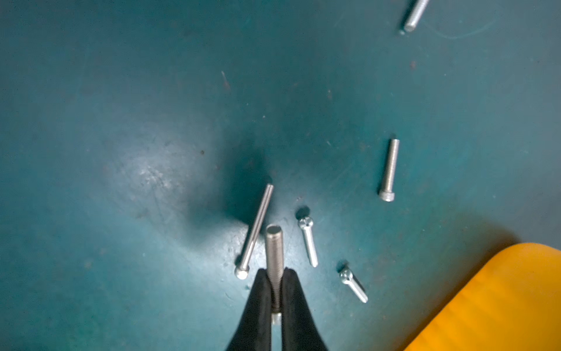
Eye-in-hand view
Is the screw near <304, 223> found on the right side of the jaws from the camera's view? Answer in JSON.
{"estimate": true}
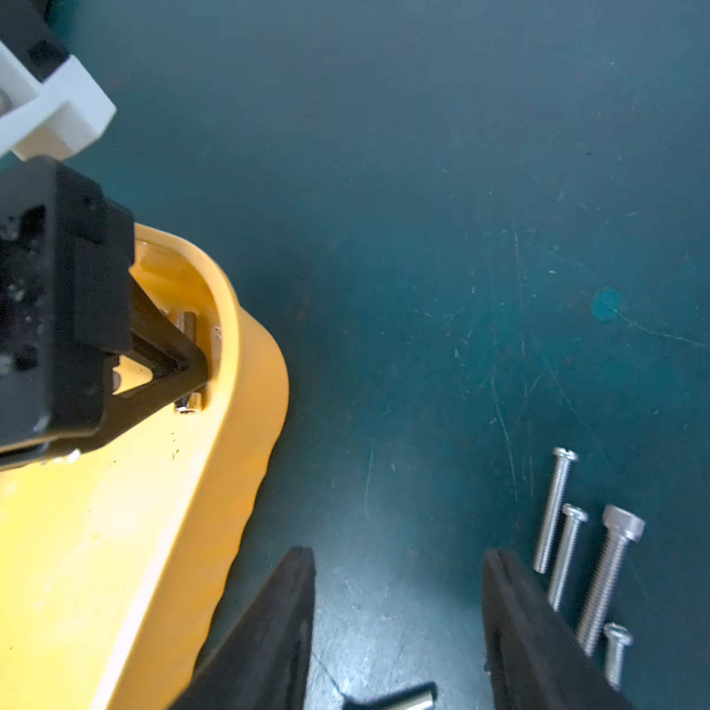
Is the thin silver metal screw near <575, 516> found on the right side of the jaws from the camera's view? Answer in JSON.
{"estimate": true}
